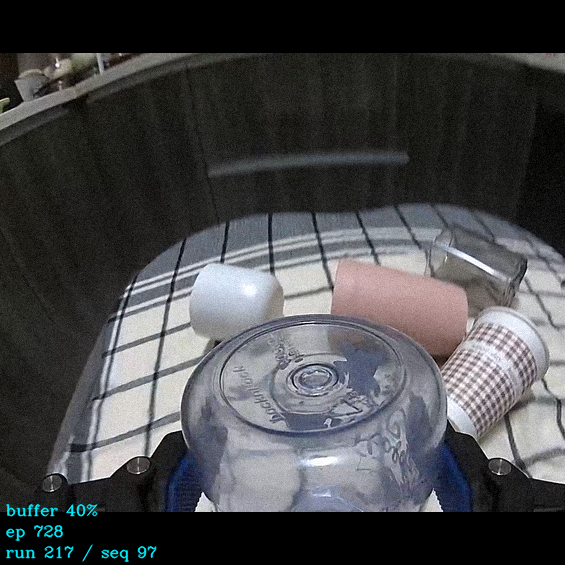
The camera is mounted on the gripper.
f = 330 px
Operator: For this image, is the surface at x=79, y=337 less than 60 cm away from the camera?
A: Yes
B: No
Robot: B
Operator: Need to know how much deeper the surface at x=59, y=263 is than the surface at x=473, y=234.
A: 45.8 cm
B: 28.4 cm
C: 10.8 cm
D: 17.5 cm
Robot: A
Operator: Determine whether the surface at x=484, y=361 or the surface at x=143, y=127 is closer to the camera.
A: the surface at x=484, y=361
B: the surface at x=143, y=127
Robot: A
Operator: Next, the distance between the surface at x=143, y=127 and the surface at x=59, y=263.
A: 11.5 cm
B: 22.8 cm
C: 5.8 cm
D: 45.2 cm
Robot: D
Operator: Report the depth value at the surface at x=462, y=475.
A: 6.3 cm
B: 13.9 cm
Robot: A
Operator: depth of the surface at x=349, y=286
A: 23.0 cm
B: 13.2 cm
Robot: A
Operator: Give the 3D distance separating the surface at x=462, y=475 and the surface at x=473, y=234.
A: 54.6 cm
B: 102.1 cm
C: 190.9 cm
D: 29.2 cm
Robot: D
